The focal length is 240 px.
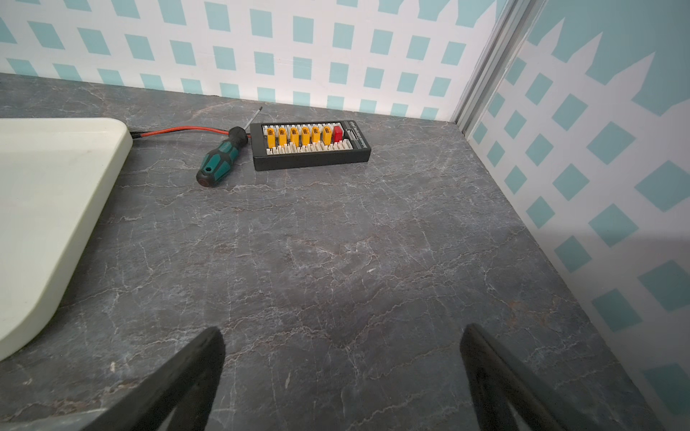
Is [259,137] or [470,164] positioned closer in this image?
[259,137]

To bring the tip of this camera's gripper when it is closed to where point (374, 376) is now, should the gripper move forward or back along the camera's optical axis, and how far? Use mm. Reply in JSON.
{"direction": "forward", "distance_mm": 71}

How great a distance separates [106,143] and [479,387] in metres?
0.38

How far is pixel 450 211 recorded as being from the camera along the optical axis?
0.29m

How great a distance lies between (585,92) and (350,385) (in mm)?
367

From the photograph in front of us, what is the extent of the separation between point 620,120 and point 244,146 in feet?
1.32

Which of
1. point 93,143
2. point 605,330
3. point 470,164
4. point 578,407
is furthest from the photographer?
point 470,164

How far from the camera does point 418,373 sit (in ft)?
0.56

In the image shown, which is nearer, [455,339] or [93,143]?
[455,339]

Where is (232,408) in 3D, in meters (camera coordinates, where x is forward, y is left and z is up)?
(0.145, 0.064, -0.112)

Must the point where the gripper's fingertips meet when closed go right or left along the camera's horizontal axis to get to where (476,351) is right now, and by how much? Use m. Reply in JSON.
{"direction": "right", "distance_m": 0.049}

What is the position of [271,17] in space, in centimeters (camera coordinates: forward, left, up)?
(36.0, 10.0, 26.6)

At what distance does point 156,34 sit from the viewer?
36.3cm

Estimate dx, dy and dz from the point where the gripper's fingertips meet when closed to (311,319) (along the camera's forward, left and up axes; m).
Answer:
(0.089, 0.022, -0.028)

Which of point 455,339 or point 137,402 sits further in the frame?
point 455,339

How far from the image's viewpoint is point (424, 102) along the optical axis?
0.46 metres

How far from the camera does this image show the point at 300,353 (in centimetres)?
16.8

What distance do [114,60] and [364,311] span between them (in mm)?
513

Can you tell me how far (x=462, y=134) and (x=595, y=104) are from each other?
6.85 inches

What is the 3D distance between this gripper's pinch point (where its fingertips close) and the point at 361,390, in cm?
9.0

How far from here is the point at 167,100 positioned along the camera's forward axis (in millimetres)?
358

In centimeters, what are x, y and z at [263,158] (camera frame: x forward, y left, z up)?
(27.5, 8.6, 5.3)

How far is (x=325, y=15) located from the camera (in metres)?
0.36

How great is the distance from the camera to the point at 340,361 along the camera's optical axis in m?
0.17

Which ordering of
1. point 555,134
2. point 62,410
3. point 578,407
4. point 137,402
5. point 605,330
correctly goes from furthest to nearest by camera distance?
point 555,134 → point 605,330 → point 578,407 → point 62,410 → point 137,402

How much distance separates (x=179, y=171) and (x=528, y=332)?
1.200 ft

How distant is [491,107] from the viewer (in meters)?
0.40
